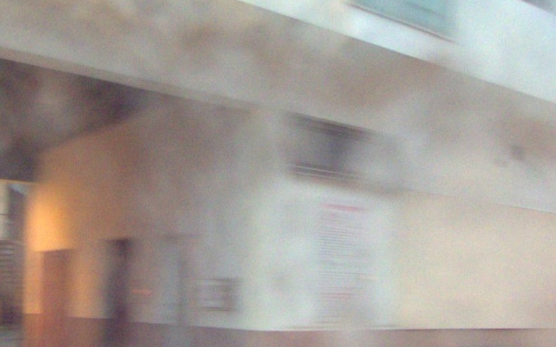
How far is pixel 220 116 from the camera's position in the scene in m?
9.03

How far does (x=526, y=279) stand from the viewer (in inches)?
464

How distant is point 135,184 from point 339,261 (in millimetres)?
3364

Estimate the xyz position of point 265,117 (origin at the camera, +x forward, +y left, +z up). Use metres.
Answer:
(8.37, 0.16, 0.62)

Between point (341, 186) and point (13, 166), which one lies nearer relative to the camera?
point (341, 186)

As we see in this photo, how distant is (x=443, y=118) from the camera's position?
10.7 meters

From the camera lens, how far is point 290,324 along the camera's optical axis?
27.3ft

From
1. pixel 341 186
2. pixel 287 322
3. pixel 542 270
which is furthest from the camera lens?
pixel 542 270

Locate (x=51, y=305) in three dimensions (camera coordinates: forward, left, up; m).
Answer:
(12.40, 4.20, -2.31)

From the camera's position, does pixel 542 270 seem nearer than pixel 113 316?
No

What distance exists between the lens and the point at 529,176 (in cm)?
1215

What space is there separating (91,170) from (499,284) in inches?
267

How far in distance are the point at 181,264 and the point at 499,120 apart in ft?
18.1

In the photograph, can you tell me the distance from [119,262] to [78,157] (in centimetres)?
209

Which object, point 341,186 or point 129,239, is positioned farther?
point 129,239

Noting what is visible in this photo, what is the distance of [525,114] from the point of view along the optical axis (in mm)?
12140

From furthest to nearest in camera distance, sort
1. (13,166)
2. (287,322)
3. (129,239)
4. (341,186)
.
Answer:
(13,166) > (129,239) > (341,186) > (287,322)

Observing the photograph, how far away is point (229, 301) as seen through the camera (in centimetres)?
835

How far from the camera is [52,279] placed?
1244 cm

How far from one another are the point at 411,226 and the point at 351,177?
1242 mm

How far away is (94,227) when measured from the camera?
11.4 m

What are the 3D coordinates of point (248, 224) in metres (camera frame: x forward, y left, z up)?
(8.33, 0.35, -0.58)

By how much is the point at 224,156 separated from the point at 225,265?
4.30 feet
